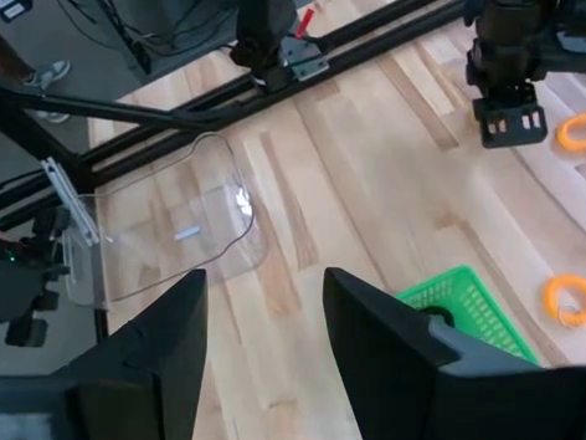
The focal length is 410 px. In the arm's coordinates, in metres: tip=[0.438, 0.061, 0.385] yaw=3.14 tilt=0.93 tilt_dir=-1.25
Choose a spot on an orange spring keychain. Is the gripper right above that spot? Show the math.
Orange spring keychain: pixel (572, 317)
Going straight down, the gripper lands at: (386, 403)
Offset right in the picture ~ 0.189 m
Offset up in the picture ~ 0.072 m
Picture right, in the arm's axes = (cos(yaw), sin(yaw)) = (cos(3.14), sin(3.14)) = (-1.000, 0.002)
Picture up, in the arm's axes = (-sin(yaw), cos(yaw)) = (-0.002, -1.000)
Move = offset right * picture right + offset up * picture up = 0.189 * (-1.000, 0.002) + 0.072 * (-0.002, -1.000) = (-0.189, -0.072) m
Target = tip + move = (0.438, 0.061) + (-0.189, -0.072) = (0.249, -0.011) m
Length of the move = sqrt((-0.189)**2 + (-0.072)**2) = 0.202 m
Lined up (within 0.02 m)? 0.202 >= 0.02, so no
